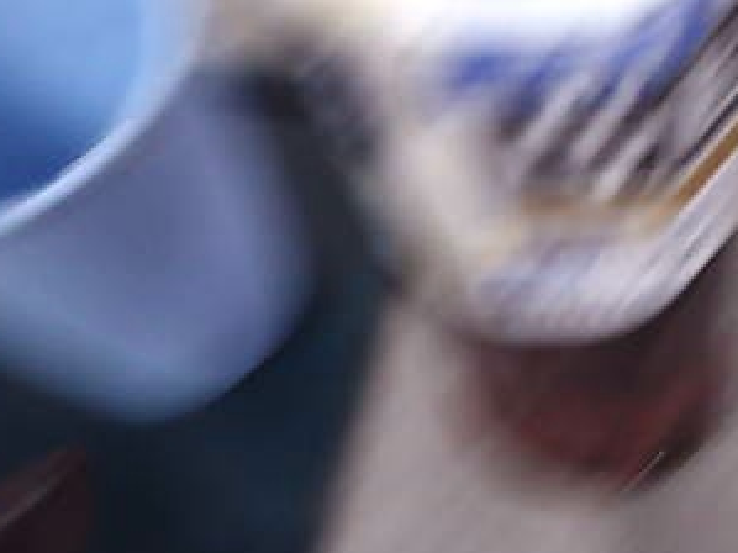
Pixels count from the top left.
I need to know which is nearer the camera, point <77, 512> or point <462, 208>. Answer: point <77, 512>
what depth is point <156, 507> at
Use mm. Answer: 276
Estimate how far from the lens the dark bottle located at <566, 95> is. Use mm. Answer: 119
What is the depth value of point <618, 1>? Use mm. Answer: 109
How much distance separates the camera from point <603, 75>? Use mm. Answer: 115
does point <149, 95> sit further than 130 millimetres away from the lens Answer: Yes
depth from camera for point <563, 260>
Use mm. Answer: 153
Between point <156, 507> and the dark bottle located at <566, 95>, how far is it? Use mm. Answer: 188
